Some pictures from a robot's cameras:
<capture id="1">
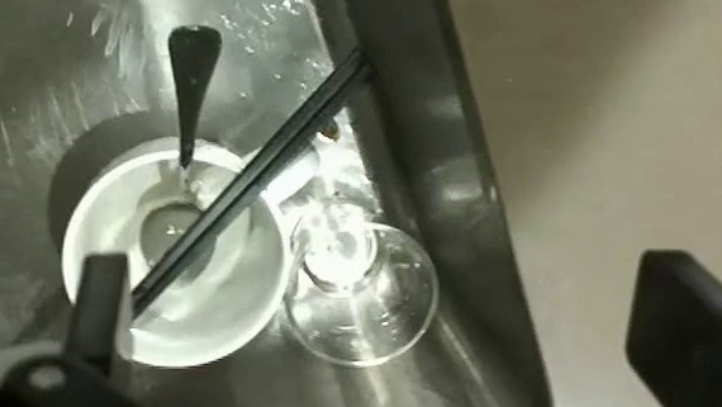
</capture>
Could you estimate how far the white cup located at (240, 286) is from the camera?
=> 0.463 meters
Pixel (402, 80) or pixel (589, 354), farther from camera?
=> pixel (402, 80)
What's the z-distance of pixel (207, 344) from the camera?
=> 0.457 meters
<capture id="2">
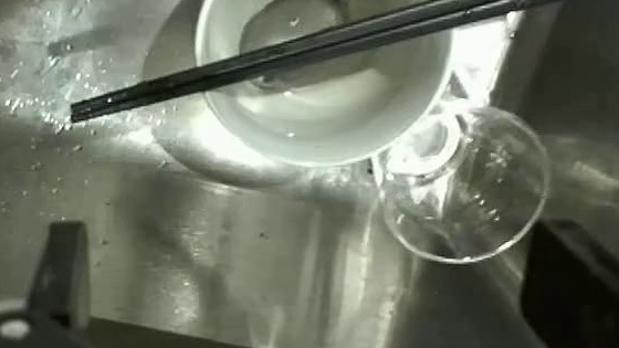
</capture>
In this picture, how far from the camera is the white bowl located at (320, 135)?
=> 0.372 meters
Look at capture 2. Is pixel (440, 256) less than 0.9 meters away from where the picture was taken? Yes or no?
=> yes
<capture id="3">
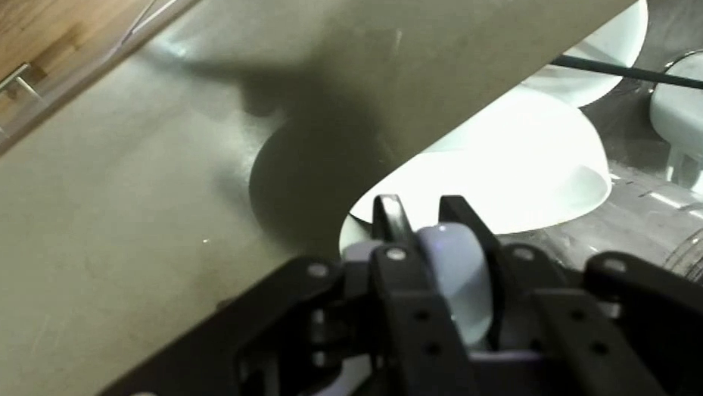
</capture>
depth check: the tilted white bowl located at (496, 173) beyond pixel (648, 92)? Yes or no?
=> no
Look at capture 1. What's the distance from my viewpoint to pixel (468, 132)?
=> 0.345 meters
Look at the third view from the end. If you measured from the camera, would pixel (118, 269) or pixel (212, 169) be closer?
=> pixel (118, 269)
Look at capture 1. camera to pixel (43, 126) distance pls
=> 0.489 meters
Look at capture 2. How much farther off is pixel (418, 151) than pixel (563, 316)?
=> 0.289 meters
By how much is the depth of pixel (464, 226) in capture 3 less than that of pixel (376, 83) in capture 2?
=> 0.229 meters
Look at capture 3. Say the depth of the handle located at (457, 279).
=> 0.131 meters
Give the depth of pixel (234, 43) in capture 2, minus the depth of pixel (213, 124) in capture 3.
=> 0.190 meters
